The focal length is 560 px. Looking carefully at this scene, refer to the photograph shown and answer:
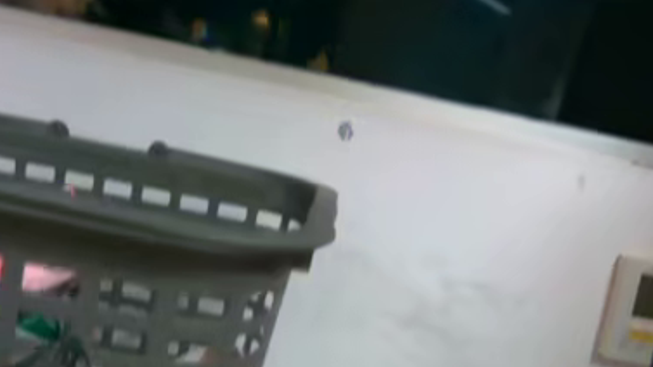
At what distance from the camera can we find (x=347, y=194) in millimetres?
627

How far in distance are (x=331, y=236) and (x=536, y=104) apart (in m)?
0.423

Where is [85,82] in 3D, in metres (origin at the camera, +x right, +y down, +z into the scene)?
(-0.260, -0.111, 0.627)

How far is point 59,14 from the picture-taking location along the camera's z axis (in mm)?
638

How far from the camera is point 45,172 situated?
541mm

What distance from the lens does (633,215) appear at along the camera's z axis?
2.018 feet

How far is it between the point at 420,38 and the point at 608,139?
9.69 inches

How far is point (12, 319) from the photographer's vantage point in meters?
0.283

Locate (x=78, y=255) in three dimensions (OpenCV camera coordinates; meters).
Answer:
(-0.112, 0.032, 0.266)

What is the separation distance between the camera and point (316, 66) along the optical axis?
0.638 metres

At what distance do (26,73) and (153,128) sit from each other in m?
0.148

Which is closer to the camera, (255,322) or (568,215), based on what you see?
(255,322)

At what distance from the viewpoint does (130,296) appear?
0.277 meters

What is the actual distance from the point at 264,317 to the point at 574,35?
510 millimetres

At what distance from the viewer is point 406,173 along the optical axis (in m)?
0.621

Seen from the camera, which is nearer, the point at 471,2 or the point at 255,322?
the point at 255,322

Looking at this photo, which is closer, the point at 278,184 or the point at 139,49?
the point at 278,184

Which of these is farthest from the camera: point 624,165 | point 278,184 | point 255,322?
point 624,165

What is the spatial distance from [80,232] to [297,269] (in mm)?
104

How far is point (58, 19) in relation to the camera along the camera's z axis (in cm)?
63.7

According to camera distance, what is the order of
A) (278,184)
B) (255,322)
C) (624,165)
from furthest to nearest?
(624,165), (278,184), (255,322)

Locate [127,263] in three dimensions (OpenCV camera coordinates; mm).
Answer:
(-91, 37, 267)

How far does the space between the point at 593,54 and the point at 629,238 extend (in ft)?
0.710
